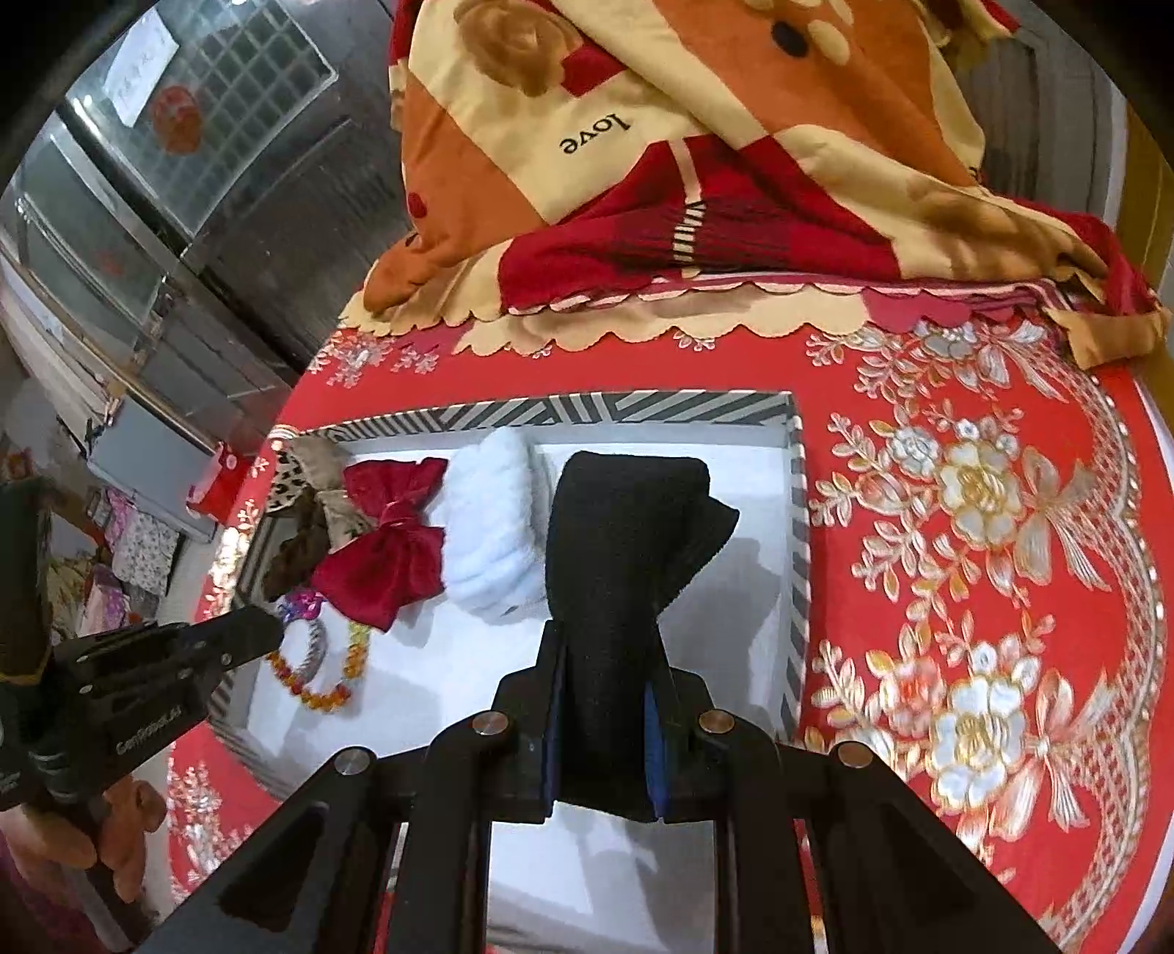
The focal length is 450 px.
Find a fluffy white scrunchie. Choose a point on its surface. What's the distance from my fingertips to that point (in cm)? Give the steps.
Where the fingertips would meet: at (595, 646), depth ≈ 12.9 cm
Fluffy white scrunchie: at (491, 558), depth ≈ 17.5 cm
Forward = object depth − fingertip depth = 17.5 − 12.9 = 4.6 cm
Right of the fingertips ≈ -4.1 cm
Down from the fingertips ≈ -2.2 cm
Total distance = √(forward² + right² + down²) = √(4.6² + (-4.1)² + (-2.2)²) = 6.5 cm
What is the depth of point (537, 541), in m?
0.177
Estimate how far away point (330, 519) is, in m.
0.244
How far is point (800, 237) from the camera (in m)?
0.225
